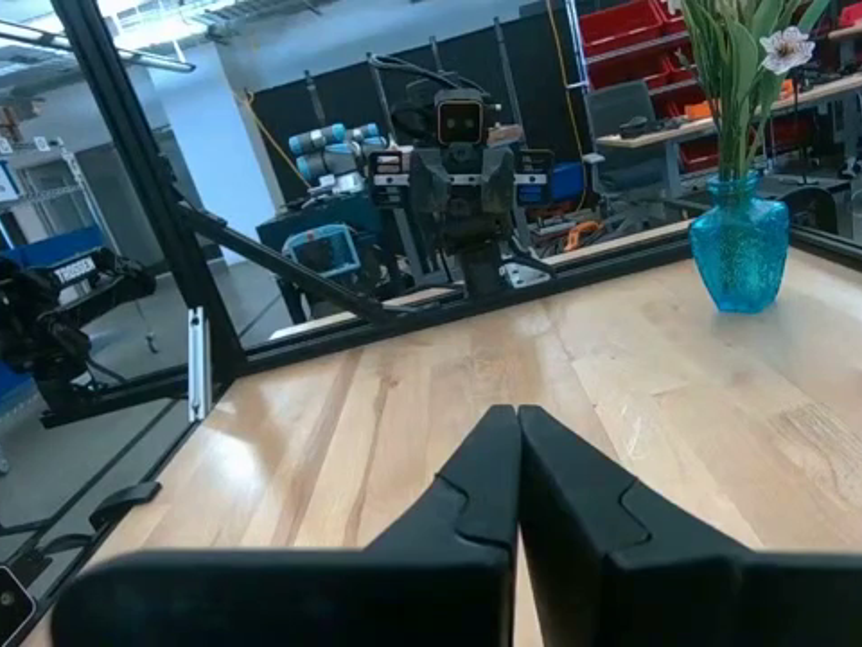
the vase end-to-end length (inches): 4.9
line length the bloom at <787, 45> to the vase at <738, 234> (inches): 7.4
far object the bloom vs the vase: vase
